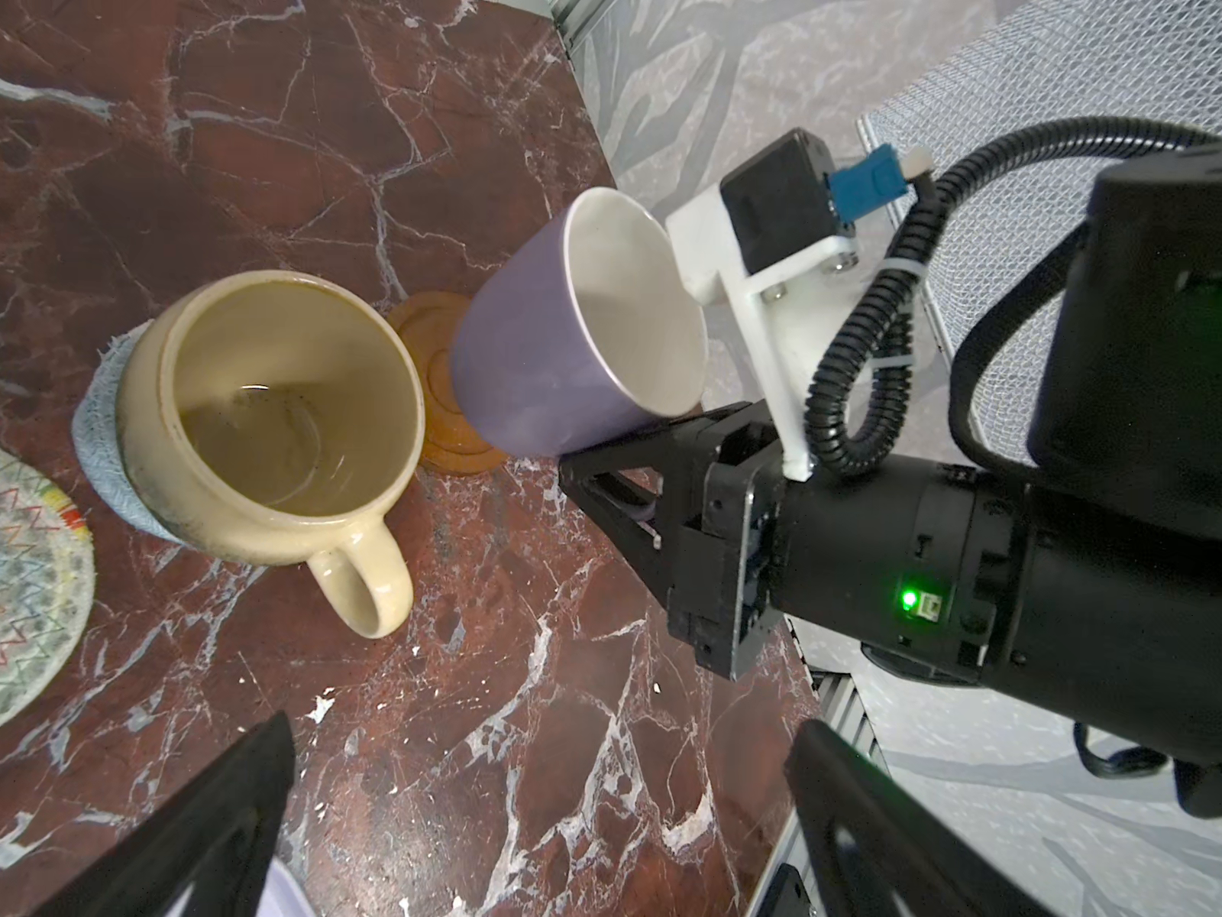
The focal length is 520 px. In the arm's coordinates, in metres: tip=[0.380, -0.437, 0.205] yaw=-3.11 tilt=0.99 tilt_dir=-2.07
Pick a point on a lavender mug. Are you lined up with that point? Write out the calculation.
Lavender mug: at (532, 372)
Spot straight below the gripper: (276, 695)
Gap right in the picture ~ 0.043 m
Gap up in the picture ~ 0.111 m
Picture right, in the arm's axes = (cos(yaw), sin(yaw)) = (cos(-3.11), sin(-3.11)) = (-1.000, -0.032)
Picture up, in the arm's axes = (-sin(yaw), cos(yaw)) = (0.032, -1.000)
Move = gap right * picture right + gap up * picture up = 0.043 * (-1.000, -0.032) + 0.111 * (0.032, -1.000) = (-0.039, -0.112) m
New position = tip + move = (0.380, -0.437) + (-0.039, -0.112) = (0.341, -0.549) m
Distance to move = sqrt((-0.039)**2 + (-0.112)**2) = 0.119 m
Lined up (within 0.02 m)? 0.119 >= 0.02, so no
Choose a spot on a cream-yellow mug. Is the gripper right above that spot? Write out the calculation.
Cream-yellow mug: at (269, 429)
Spot straight below the gripper: (276, 695)
Gap right in the picture ~ -0.024 m
Gap up in the picture ~ 0.111 m
Picture right, in the arm's axes = (cos(yaw), sin(yaw)) = (cos(-3.11), sin(-3.11)) = (-1.000, -0.032)
Picture up, in the arm's axes = (-sin(yaw), cos(yaw)) = (0.032, -1.000)
Move = gap right * picture right + gap up * picture up = -0.024 * (-1.000, -0.032) + 0.111 * (0.032, -1.000) = (0.028, -0.110) m
New position = tip + move = (0.380, -0.437) + (0.028, -0.110) = (0.408, -0.547) m
Distance to move = sqrt(0.028**2 + (-0.110)**2) = 0.114 m
Lined up (within 0.02 m)? 0.114 >= 0.02, so no
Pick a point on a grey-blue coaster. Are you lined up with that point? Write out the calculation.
Grey-blue coaster: at (97, 445)
Spot straight below the gripper: (276, 695)
Gap right in the picture ~ -0.083 m
Gap up in the picture ~ 0.091 m
Picture right, in the arm's axes = (cos(yaw), sin(yaw)) = (cos(-3.11), sin(-3.11)) = (-1.000, -0.032)
Picture up, in the arm's axes = (-sin(yaw), cos(yaw)) = (0.032, -1.000)
Move = gap right * picture right + gap up * picture up = -0.083 * (-1.000, -0.032) + 0.091 * (0.032, -1.000) = (0.086, -0.088) m
New position = tip + move = (0.380, -0.437) + (0.086, -0.088) = (0.466, -0.525) m
Distance to move = sqrt(0.086**2 + (-0.088)**2) = 0.123 m
Lined up (within 0.02 m)? 0.123 >= 0.02, so no
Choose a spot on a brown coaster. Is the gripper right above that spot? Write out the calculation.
Brown coaster: at (433, 364)
Spot straight below the gripper: (276, 695)
Gap right in the picture ~ 0.057 m
Gap up in the picture ~ 0.170 m
Picture right, in the arm's axes = (cos(yaw), sin(yaw)) = (cos(-3.11), sin(-3.11)) = (-1.000, -0.032)
Picture up, in the arm's axes = (-sin(yaw), cos(yaw)) = (0.032, -1.000)
Move = gap right * picture right + gap up * picture up = 0.057 * (-1.000, -0.032) + 0.170 * (0.032, -1.000) = (-0.052, -0.172) m
New position = tip + move = (0.380, -0.437) + (-0.052, -0.172) = (0.328, -0.609) m
Distance to move = sqrt((-0.052)**2 + (-0.172)**2) = 0.180 m
Lined up (within 0.02 m)? 0.180 >= 0.02, so no
